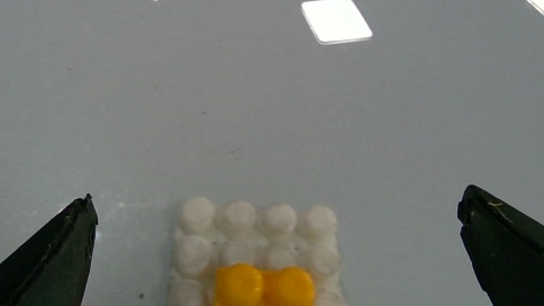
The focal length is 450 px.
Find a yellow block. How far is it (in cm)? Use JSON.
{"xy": [261, 303], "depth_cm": 27.6}
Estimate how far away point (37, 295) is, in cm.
7.4
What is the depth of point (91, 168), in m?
0.394
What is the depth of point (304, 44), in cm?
53.0
